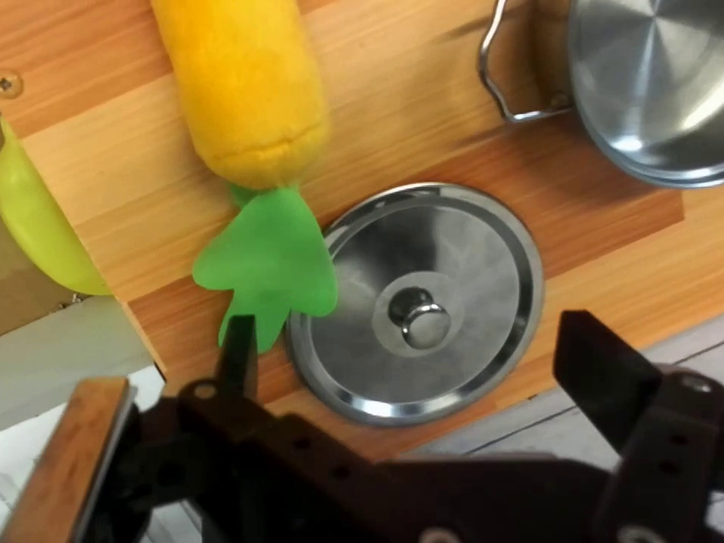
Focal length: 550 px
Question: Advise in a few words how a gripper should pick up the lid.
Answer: Grasp its central knob and lift.

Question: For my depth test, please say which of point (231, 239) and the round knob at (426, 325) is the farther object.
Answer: The round knob at (426, 325).

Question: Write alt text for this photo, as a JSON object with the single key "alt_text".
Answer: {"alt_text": "A robot gripper above a wooden surface with a silver lid, a metal pot and a yellow plush toy with green leaves."}

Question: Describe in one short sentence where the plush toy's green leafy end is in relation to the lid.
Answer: The green leafy end is next to the lid, slightly overlapping its edge.

